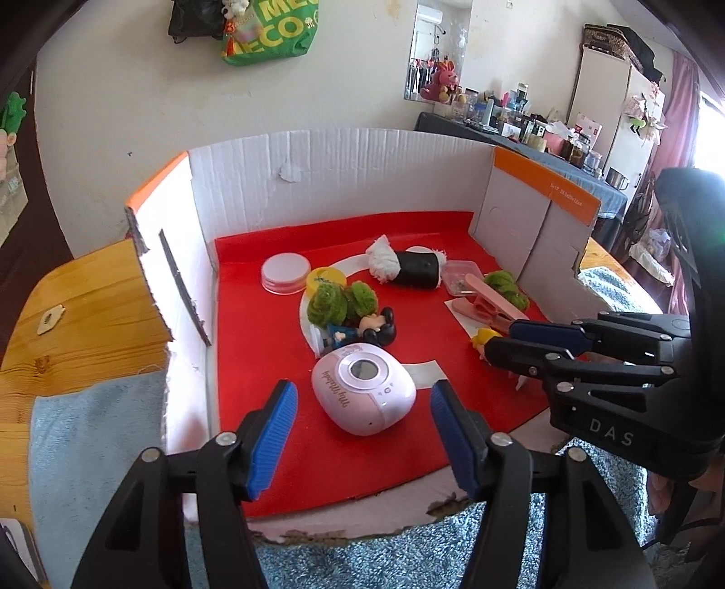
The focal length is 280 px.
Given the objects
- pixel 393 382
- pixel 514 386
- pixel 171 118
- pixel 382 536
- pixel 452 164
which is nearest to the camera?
pixel 382 536

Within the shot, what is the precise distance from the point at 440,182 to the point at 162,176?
0.742 ft

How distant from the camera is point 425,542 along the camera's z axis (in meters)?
0.10

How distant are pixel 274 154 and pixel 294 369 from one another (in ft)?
0.51

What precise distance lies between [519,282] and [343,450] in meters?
0.21

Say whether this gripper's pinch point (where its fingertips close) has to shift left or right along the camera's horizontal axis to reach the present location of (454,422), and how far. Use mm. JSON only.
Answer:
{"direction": "right", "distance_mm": 31}

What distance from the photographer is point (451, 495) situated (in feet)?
0.27

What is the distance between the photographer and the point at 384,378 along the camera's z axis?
12.8 cm

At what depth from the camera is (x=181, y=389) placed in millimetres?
107

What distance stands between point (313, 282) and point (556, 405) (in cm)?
16.4

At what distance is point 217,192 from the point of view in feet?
0.58

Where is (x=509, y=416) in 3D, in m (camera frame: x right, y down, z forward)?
(0.088, 0.061, 0.142)

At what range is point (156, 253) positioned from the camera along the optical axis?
10.2 centimetres

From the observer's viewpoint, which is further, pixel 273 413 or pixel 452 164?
pixel 452 164

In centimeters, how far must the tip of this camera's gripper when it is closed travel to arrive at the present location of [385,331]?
4.1

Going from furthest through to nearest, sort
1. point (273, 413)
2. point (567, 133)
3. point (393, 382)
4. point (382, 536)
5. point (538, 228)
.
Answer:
point (567, 133) > point (538, 228) > point (393, 382) > point (273, 413) > point (382, 536)

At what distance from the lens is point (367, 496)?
0.11 meters

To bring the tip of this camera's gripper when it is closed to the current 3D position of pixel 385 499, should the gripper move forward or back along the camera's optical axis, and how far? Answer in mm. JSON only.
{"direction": "back", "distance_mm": 25}

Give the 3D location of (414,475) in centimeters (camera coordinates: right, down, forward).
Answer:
(2.5, 7.9, 11.8)

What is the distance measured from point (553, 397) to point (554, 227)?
0.17m

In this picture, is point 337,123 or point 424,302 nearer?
point 424,302

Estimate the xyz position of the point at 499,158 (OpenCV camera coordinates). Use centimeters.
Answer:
(13.2, -15.1, 21.4)

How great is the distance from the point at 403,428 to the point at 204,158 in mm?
220

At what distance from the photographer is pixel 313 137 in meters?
0.18

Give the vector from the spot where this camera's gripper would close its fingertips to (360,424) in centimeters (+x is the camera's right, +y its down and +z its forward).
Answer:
(-0.1, 1.5, -1.3)

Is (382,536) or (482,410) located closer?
(382,536)

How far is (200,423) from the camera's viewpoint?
4.64 inches
